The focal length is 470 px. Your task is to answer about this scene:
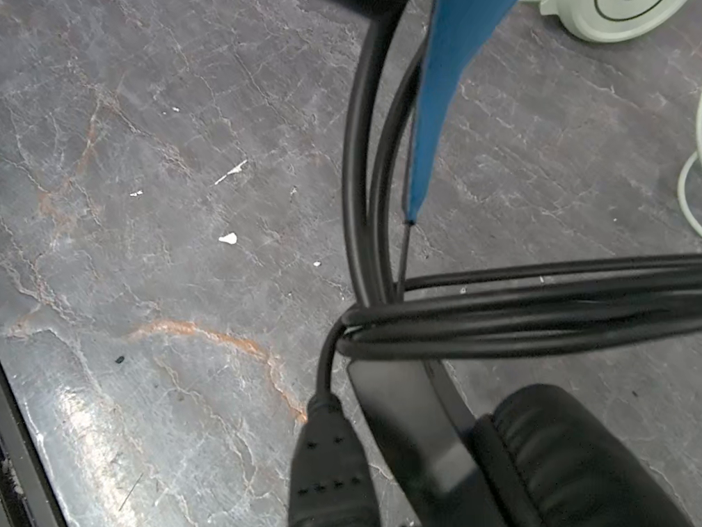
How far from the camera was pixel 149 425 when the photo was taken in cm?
25.0

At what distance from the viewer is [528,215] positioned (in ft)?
1.018

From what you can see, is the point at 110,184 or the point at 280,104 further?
the point at 280,104

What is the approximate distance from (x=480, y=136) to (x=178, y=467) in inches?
10.76

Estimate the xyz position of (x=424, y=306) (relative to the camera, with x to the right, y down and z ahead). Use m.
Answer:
(0.016, 0.009, 0.098)

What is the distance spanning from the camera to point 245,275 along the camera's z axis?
283 mm

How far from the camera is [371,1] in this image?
65 mm

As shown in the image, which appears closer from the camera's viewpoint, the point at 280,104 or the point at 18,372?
the point at 18,372

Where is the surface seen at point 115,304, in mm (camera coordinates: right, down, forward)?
(-134, 23, 273)

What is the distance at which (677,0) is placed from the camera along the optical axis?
327mm

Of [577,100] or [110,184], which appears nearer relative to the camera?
[110,184]

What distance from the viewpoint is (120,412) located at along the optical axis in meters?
0.252

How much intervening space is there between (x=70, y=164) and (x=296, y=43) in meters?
0.172

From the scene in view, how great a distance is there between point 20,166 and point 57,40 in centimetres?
9.6

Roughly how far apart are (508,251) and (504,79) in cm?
13.4

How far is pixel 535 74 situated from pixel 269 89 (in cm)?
19.9

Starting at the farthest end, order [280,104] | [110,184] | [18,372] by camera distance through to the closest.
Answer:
1. [280,104]
2. [110,184]
3. [18,372]

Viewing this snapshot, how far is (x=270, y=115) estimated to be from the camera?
326 mm

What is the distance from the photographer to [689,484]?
253 mm

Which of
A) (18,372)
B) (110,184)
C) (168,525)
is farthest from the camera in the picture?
(110,184)

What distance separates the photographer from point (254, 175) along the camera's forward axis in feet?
1.012

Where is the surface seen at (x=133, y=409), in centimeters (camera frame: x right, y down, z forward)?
(-11.6, 7.4, 25.3)

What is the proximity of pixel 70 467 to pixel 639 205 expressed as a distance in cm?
37.8
